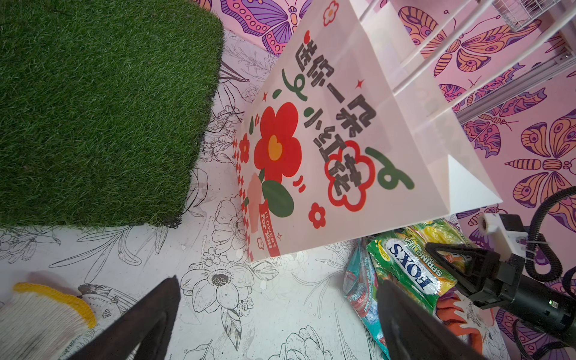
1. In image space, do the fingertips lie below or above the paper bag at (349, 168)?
below
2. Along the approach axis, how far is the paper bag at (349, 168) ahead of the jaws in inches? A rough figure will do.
3
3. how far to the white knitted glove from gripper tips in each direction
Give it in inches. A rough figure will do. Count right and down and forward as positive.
-9, 4, 2
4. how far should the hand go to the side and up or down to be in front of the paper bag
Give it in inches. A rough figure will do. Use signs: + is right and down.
2, -1
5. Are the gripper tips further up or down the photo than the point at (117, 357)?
up
